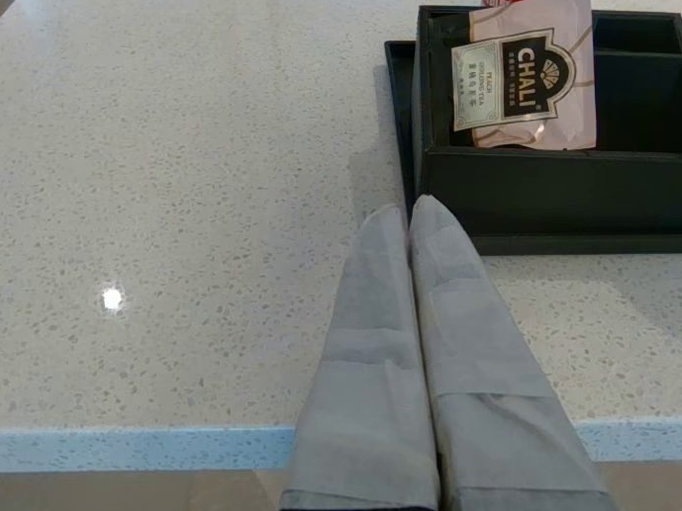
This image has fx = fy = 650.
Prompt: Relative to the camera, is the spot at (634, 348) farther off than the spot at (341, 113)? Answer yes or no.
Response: no

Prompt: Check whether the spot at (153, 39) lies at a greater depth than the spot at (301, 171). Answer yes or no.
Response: yes

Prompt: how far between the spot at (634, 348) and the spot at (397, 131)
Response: 22.1 cm

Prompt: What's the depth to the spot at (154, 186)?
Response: 42.1 cm

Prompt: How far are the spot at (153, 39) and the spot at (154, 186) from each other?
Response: 21.6 cm

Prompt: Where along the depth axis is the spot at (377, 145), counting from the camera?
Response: 45.5 cm

